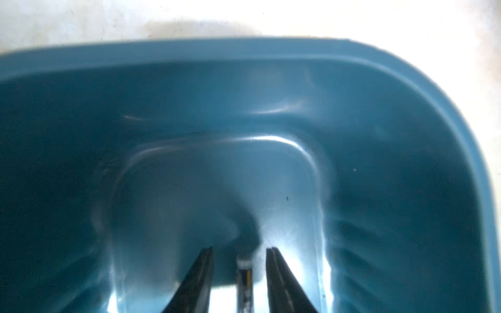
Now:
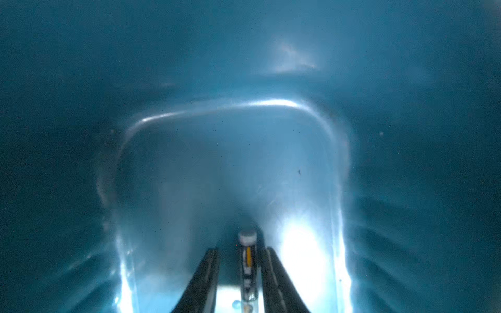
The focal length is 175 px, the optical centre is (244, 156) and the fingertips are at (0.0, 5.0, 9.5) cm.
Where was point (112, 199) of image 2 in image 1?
[106, 225]
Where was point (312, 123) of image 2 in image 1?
[299, 156]
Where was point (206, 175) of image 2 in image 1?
[200, 201]
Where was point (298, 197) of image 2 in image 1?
[287, 221]
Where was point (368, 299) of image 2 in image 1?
[348, 311]
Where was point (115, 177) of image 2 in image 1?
[111, 203]
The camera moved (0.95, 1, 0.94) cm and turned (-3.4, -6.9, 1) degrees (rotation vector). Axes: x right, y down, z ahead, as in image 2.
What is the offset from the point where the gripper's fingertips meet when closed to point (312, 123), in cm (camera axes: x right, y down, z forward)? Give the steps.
Match in image 1: (299, 156)
Lens distortion: small, but non-square pixels can throw off triangulation
Estimated depth ≈ 9.7 cm
Right of the camera = (x - centre x) * depth / focal length = (312 - 244) * 9.7 / 175 = 3.8 cm
Down from the camera = (y - centre y) * depth / focal length = (123 - 156) * 9.7 / 175 = -1.8 cm
From the fingertips = (right, down, depth) - fingertips = (3.8, -1.8, 9.7) - (0.0, 5.0, 9.5) = (3.8, -6.8, 0.2) cm
Would closing now pinch that exact spot? no
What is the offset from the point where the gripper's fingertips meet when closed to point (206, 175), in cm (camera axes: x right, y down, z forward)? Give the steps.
Match in image 1: (200, 201)
Lens distortion: small
Corrected for the turn = (200, 201) rotated by (3.4, 6.9, -1) degrees = (223, 190)
Shift in x = 223 - 206 = 17 px
Pixels from centre = 223 - 244 = -21 px
Depth = (focal length * move right - pixels from centre * move ahead) / shift = (175 * 0.95 - (-21) * 0.94) / 17 = (166.25 - (-19.74)) / 17 = 185.99 / 17 = 10.9 cm
Right of the camera = (x - centre x) * depth / focal length = (206 - 244) * 10.9 / 175 = -2.4 cm
Down from the camera = (y - centre y) * depth / focal length = (175 - 156) * 10.9 / 175 = 1.2 cm
From the fingertips = (right, down, depth) - fingertips = (-2.4, 1.2, 10.9) - (0.0, 5.0, 9.5) = (-2.4, -3.8, 1.4) cm
Would closing now pinch that exact spot? no
